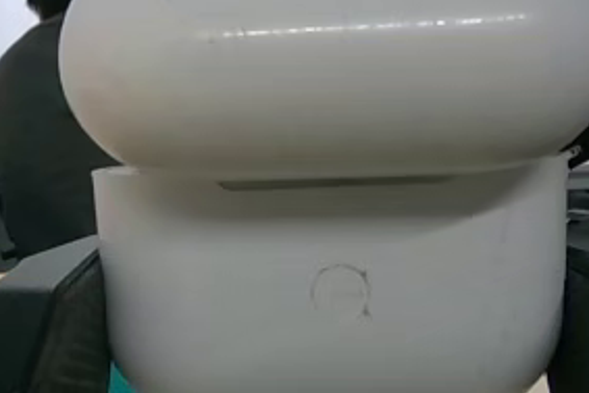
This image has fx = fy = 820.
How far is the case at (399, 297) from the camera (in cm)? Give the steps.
Real size ≈ 5.0 cm
Edge pixels: (106, 301), (562, 295)
Apparent size = √((562 - 106)² + (301 - 295)²) = 456 px
Distance = focal length × real size / apparent size = 820 × 5.0 / 456 = 9.0 cm
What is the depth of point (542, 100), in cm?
7.4
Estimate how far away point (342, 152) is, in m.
0.077
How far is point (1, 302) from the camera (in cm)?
8.0
